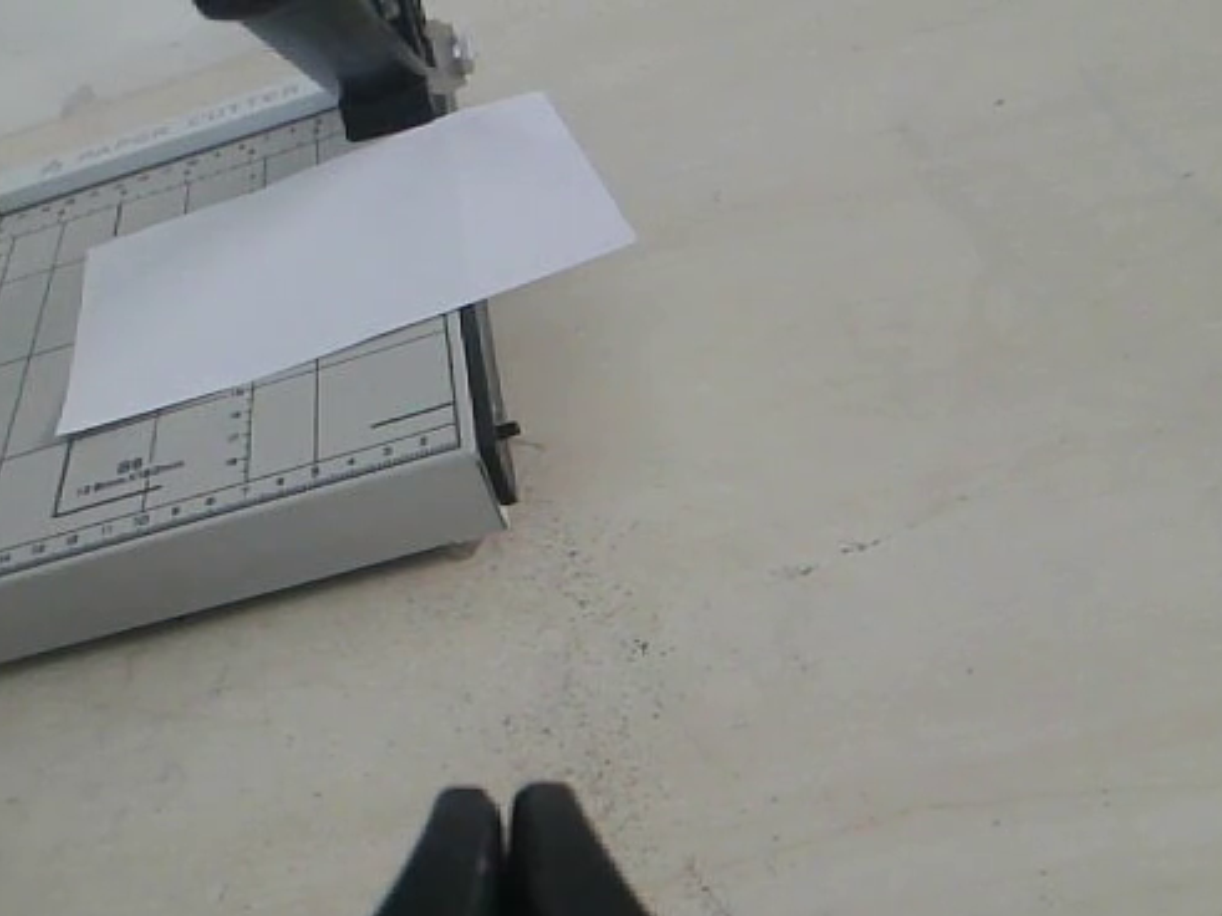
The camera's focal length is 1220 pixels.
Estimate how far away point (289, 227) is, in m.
0.413
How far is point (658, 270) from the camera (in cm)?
40.2
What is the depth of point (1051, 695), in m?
0.266
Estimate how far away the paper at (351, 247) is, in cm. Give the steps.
Physical span: about 17.6 cm
Opposite edges: (75, 347), (588, 163)
Apparent span = sqrt((588 - 75)^2 + (347 - 163)^2) = 545 px
Depth = focal length * physical span / apparent span = 1220 * 17.6 / 545 = 39.4 cm
